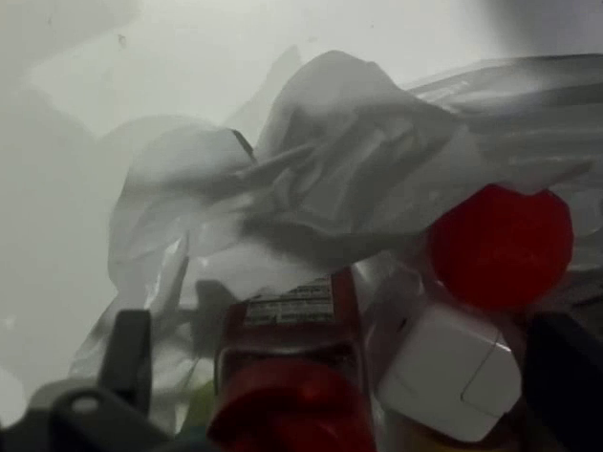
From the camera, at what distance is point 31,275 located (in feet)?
0.913

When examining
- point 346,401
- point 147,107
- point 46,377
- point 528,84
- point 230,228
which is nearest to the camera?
point 346,401

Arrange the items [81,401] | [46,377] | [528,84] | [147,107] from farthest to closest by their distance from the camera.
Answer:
[46,377], [147,107], [528,84], [81,401]

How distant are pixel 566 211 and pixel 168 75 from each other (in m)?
0.142

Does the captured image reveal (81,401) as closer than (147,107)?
Yes

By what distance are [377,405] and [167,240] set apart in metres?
0.123

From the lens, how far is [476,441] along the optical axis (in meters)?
0.264

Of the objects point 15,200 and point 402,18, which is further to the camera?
point 15,200

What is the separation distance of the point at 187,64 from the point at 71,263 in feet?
0.307

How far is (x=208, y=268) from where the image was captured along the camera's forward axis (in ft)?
0.676

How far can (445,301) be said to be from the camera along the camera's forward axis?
0.817 feet

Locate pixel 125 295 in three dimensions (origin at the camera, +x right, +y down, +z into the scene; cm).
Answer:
(-5.3, 2.1, 20.4)

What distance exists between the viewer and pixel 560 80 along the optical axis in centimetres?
23.6

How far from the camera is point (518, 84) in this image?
0.235 m

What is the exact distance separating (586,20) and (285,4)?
0.324ft

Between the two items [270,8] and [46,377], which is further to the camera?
[46,377]

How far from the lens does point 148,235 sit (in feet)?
0.676

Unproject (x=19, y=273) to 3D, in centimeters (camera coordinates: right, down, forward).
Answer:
(-11.7, 2.0, 27.8)

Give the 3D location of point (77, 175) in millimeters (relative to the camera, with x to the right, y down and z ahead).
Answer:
(-87, -20, 265)

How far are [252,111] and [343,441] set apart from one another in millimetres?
130

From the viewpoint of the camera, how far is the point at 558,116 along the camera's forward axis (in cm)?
21.4

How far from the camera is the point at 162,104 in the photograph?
25.7 cm

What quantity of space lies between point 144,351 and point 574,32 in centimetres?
18.7
